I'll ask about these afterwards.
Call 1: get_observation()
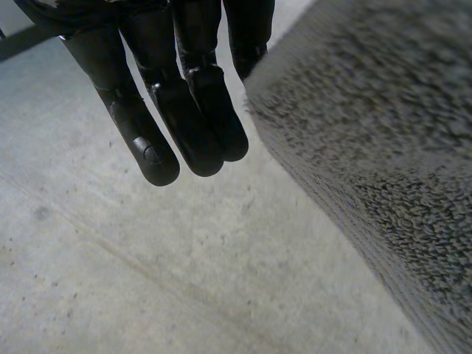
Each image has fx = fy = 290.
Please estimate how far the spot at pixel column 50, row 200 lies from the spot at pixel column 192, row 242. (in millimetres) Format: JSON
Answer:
{"value_mm": 442}
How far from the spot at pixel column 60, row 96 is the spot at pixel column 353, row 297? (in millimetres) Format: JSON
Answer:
{"value_mm": 1204}
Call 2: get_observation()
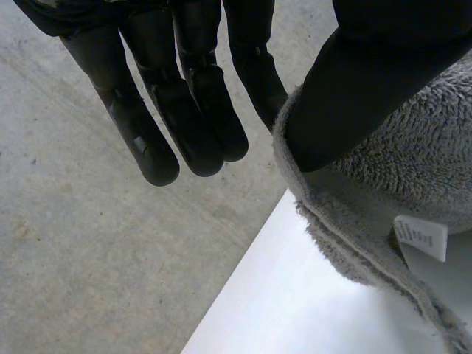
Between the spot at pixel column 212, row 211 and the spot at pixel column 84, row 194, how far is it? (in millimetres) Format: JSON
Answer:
{"value_mm": 281}
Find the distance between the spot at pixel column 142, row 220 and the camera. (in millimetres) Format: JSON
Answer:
{"value_mm": 642}
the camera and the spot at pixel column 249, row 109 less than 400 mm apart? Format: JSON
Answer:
{"value": false}
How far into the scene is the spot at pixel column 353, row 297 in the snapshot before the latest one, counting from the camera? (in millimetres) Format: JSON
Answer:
{"value_mm": 732}
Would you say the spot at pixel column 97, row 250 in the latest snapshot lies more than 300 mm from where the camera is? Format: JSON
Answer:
{"value": true}
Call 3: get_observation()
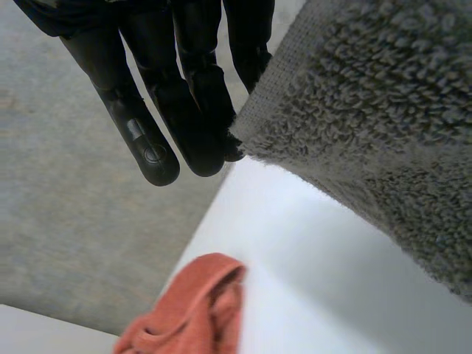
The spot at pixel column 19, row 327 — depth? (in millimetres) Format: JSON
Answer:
{"value_mm": 482}
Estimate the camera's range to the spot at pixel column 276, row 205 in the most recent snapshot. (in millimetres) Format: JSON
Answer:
{"value_mm": 421}
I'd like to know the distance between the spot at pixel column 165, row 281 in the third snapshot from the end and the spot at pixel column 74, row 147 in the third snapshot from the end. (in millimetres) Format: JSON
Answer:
{"value_mm": 559}
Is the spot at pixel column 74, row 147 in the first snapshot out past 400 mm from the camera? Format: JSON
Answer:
{"value": true}
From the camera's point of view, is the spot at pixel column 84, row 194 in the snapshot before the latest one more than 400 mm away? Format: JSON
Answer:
{"value": true}
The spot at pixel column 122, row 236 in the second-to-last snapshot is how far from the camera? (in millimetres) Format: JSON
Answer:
{"value_mm": 623}
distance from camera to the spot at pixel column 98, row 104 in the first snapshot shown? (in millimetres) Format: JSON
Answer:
{"value_mm": 1087}
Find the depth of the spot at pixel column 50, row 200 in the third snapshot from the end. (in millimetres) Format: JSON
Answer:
{"value_mm": 840}
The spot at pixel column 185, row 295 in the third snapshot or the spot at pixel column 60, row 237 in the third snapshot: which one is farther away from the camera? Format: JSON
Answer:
{"value": "spot at pixel column 60, row 237 in the third snapshot"}
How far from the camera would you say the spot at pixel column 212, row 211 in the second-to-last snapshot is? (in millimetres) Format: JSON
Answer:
{"value_mm": 698}
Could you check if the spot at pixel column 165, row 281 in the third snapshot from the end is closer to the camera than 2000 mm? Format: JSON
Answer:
{"value": true}
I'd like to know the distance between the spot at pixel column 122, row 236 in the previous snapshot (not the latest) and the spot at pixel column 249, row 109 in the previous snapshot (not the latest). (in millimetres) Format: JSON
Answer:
{"value_mm": 451}
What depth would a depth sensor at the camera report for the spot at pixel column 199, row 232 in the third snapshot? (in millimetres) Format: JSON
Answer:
{"value_mm": 616}
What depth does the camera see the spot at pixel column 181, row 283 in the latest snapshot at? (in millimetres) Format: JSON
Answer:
{"value_mm": 377}
